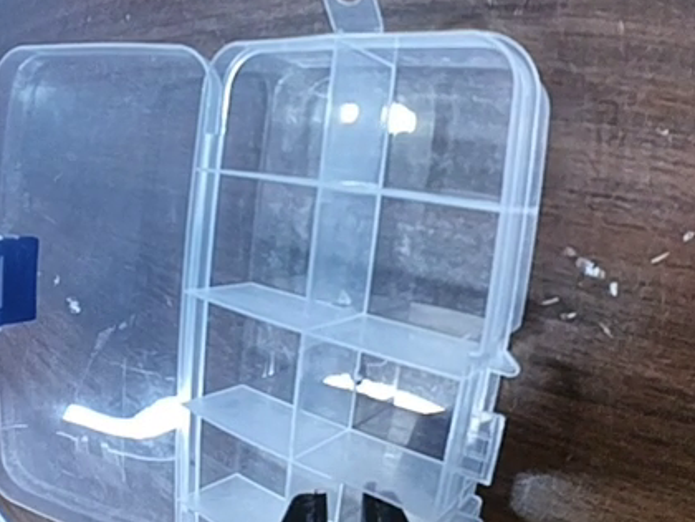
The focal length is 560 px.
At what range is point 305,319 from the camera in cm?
10.9

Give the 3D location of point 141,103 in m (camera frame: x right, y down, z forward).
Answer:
(-0.058, -0.043, 0.145)

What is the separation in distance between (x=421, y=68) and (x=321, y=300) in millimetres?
49

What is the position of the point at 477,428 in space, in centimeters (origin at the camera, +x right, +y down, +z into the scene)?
(2.3, 3.0, 9.5)

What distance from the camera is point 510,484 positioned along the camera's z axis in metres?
0.10

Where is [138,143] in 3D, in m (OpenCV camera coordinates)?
(-0.058, -0.032, 0.146)

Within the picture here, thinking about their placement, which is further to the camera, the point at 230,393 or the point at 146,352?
the point at 146,352

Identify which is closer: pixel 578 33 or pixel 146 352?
pixel 578 33

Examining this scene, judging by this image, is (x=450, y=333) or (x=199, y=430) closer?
(x=450, y=333)

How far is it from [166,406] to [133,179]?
64 millimetres

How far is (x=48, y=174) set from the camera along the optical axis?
0.585ft

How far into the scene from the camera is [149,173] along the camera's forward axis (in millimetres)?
144

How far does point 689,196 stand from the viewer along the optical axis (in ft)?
0.25

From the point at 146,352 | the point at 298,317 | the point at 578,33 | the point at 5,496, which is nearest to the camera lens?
the point at 578,33

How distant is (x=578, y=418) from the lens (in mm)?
88

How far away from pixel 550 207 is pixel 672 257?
0.02 m

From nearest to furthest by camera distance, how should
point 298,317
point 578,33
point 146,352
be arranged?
point 578,33, point 298,317, point 146,352

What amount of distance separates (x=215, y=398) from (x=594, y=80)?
0.332 feet

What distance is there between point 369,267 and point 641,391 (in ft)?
0.18

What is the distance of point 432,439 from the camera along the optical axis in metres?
0.10

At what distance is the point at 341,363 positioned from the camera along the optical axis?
110mm

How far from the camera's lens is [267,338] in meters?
0.12

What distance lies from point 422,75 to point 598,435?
71mm
